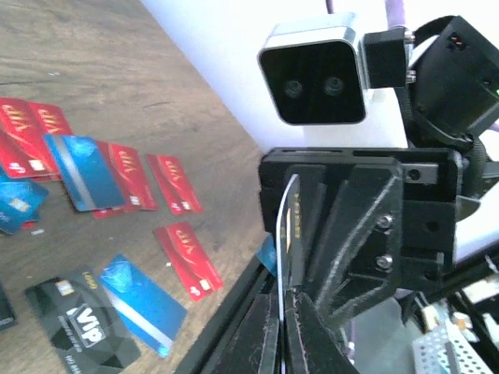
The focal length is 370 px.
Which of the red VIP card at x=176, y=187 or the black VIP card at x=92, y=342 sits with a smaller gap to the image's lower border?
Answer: the black VIP card
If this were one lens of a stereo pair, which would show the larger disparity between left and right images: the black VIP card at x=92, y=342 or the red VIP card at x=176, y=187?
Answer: the black VIP card
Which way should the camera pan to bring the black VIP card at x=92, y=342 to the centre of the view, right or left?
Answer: left
